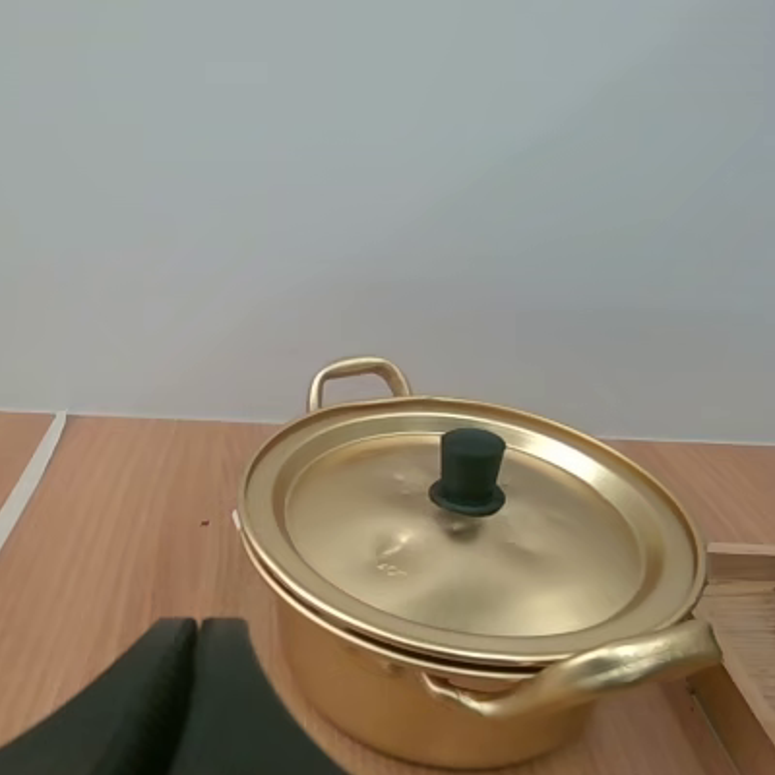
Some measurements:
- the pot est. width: 155 mm
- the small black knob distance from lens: 267 mm
